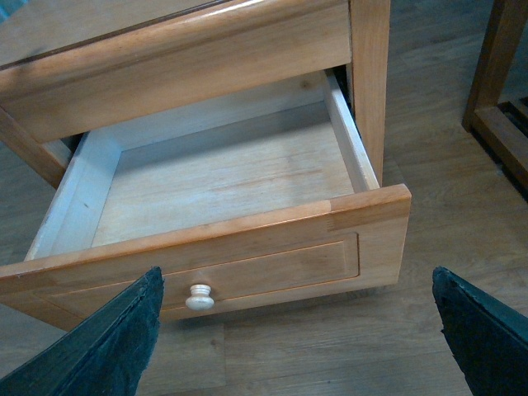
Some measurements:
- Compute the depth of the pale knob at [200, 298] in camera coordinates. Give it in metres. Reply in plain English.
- In this image, the depth of the pale knob at [200, 298] is roughly 0.282 metres.
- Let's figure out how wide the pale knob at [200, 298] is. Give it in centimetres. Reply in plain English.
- The span of the pale knob at [200, 298] from edge to edge is 2.0 centimetres.
